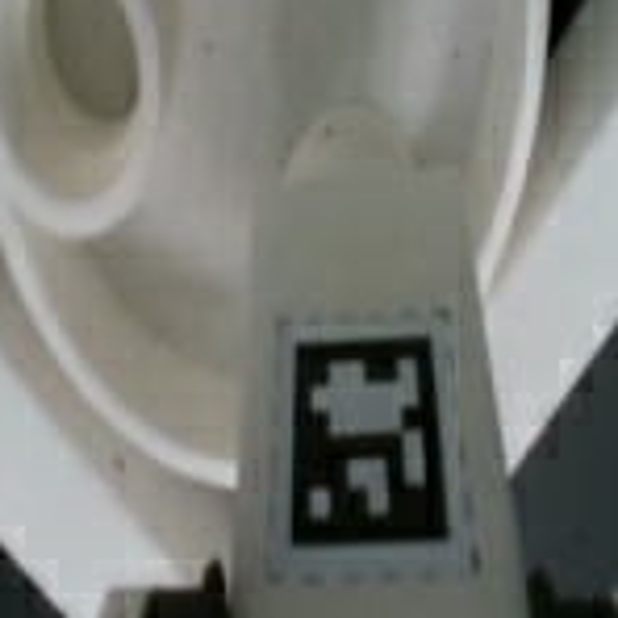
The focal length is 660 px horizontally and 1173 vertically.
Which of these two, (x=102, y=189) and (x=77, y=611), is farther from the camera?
(x=77, y=611)

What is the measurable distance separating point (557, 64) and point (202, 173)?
0.252ft

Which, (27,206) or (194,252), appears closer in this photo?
(27,206)

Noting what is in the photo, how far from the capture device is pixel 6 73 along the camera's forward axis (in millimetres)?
119

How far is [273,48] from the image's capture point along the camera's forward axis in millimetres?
135

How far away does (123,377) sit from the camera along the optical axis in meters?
0.135

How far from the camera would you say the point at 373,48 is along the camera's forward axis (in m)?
0.135

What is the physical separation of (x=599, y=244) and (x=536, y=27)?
0.026 meters

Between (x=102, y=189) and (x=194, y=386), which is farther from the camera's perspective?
(x=194, y=386)

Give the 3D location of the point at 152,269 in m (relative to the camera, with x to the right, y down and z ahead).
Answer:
(-0.034, -0.005, 0.146)

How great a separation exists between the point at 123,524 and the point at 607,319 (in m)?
0.099

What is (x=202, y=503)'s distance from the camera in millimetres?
150

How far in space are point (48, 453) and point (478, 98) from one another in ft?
0.311

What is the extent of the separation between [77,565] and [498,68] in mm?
103

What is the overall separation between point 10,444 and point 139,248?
0.110ft

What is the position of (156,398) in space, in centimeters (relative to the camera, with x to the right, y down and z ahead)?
(-3.2, 1.0, 13.8)

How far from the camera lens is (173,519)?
144 mm

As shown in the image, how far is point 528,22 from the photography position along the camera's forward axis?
0.115m

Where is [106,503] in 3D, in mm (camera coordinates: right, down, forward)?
(-41, 22, 137)

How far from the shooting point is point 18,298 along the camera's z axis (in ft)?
0.435

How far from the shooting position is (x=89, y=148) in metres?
0.130
